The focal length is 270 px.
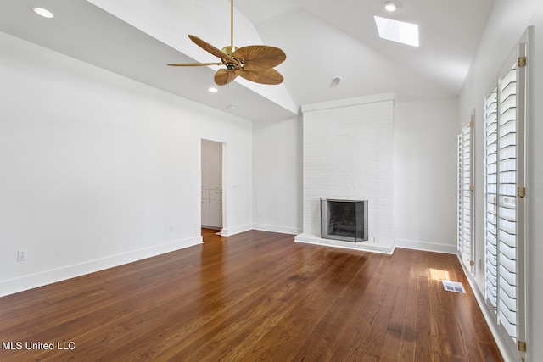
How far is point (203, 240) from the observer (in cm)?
579

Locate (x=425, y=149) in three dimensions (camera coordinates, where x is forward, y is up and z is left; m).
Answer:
(5.12, 0.59, -2.92)

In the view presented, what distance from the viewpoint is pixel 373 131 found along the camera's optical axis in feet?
17.4

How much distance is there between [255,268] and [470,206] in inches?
115

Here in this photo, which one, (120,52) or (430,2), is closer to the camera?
(430,2)

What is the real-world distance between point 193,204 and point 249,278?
2365 millimetres

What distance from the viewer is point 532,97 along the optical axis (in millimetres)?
1515

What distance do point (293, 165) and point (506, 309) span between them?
16.2 ft

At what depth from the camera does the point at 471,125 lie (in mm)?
3297

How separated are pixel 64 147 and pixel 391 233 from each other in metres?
5.41

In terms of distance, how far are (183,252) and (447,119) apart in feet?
17.6

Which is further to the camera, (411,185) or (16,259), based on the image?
(411,185)

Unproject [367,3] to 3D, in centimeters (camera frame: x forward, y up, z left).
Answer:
(290, 190, -103)

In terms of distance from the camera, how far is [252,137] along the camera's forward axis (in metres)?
7.16

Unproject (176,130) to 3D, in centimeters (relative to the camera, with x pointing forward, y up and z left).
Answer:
(504, 95, 178)

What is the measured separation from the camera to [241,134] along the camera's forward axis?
6.79 m

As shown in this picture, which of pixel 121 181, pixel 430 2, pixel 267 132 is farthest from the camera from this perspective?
pixel 267 132

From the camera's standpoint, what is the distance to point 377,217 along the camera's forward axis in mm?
5262

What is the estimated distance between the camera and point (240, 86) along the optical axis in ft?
14.6

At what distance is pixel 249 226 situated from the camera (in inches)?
278

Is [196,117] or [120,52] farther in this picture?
[196,117]

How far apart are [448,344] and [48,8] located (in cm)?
453

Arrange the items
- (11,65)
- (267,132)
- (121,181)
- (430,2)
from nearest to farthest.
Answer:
(430,2)
(11,65)
(121,181)
(267,132)
